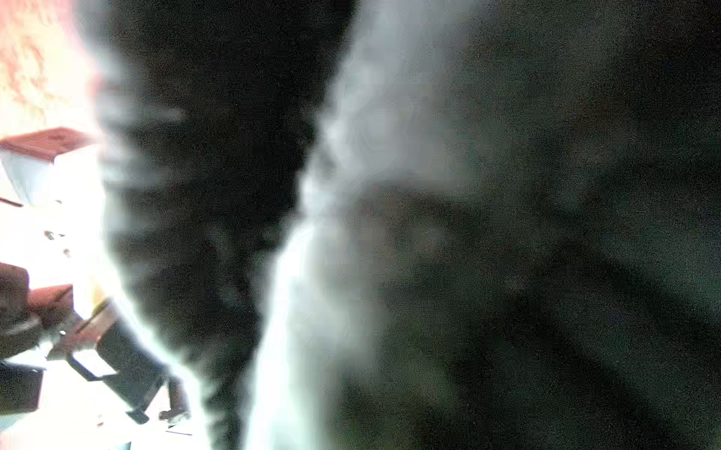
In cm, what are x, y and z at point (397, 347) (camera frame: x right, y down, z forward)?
(0.9, 2.8, 5.8)

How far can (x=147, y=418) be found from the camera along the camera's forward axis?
5.75 inches

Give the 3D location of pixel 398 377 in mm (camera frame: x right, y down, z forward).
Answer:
(9, 34, 57)

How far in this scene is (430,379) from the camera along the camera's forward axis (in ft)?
0.174

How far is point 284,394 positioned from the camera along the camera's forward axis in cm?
6.6

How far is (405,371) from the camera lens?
57 mm

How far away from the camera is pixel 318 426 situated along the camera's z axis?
1.97 inches

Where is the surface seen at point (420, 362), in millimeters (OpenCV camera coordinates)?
(14, 30, 56)

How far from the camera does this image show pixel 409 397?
55 millimetres

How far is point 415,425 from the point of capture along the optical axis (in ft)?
0.186

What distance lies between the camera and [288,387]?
0.066 m

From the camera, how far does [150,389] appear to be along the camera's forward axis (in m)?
0.147
